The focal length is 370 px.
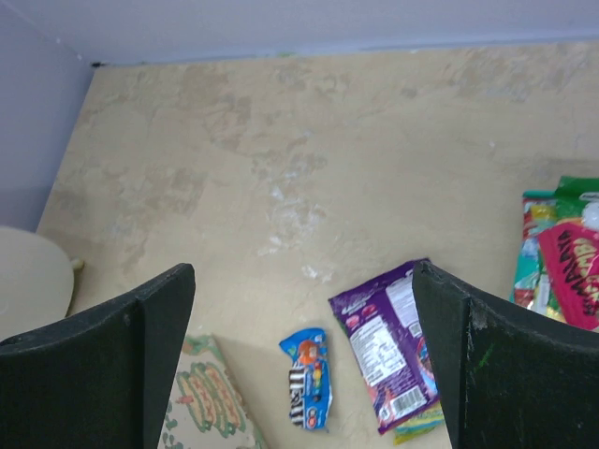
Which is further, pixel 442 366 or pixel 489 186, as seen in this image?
pixel 489 186

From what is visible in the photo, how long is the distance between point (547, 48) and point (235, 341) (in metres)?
0.568

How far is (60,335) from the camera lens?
76 millimetres

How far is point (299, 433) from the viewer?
18.05 inches

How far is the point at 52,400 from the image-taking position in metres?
0.067

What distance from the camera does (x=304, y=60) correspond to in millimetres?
600

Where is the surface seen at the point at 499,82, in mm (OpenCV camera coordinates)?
(252, -191, 473)

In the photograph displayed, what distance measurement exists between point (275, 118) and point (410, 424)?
0.465 metres

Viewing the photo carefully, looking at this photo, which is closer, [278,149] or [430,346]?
[430,346]

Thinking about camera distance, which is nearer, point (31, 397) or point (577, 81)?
point (31, 397)

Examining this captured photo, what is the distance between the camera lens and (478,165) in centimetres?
45.8

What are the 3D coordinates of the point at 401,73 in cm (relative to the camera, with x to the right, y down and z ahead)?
(13.8, -22.6, 53.0)

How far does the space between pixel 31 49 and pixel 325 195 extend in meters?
0.688

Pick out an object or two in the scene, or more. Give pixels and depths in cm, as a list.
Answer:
- purple packet (384, 337): 39.3 cm
- blue bar (308, 374): 44.2 cm

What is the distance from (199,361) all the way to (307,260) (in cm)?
19.8

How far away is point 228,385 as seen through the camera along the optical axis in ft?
1.590

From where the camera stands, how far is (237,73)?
0.648 m

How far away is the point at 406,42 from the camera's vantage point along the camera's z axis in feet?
1.769
